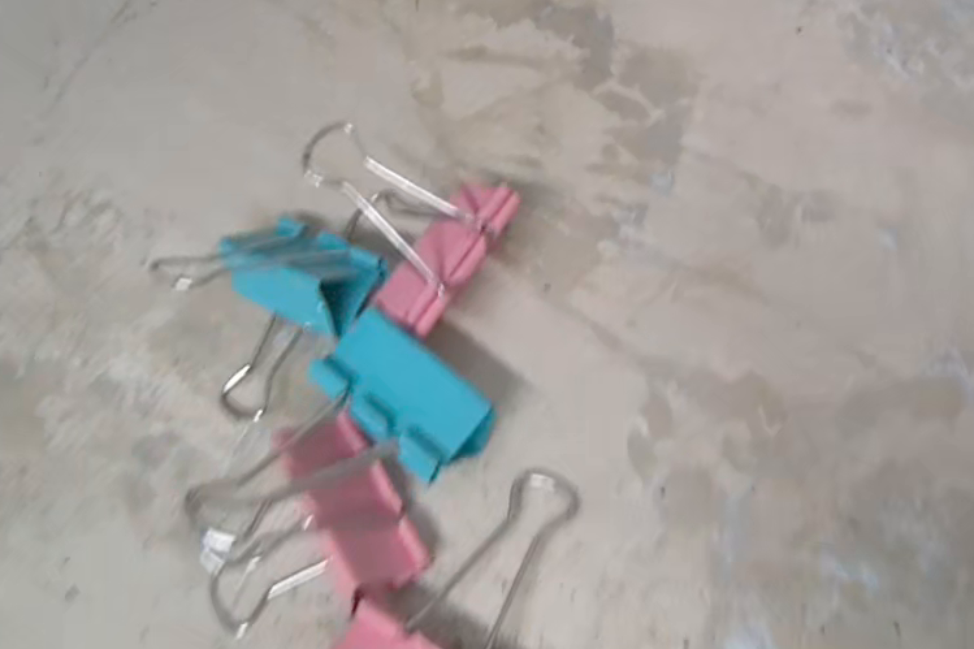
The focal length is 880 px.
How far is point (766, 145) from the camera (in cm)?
30.8
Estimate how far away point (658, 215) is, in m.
0.300
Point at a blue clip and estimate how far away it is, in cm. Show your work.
Position in the image: (414, 405)
Endpoints: (338, 341), (471, 454)
Span in pixels = sqrt((471 - 338)^2 + (454 - 341)^2) = 175 px
True span ≈ 5.3 cm
Depth = focal length * true span / span in pixels = 880 * 5.3 / 175 = 26.7 cm
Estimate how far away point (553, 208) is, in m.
0.302
